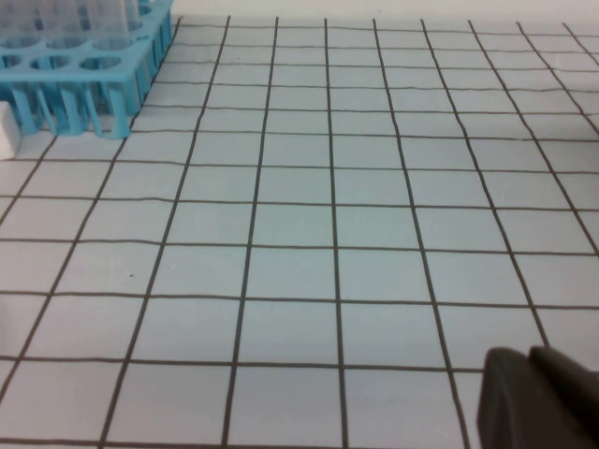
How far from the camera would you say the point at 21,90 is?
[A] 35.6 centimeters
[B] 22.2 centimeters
A
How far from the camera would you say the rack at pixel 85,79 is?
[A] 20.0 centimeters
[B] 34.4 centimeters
B
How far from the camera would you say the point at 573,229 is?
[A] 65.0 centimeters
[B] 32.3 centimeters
B
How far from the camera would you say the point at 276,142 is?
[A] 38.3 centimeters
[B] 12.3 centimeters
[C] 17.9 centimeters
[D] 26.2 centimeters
A
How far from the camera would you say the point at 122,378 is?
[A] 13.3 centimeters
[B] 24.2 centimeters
B
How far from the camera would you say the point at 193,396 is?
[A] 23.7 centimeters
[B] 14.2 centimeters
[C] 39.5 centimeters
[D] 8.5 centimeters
A
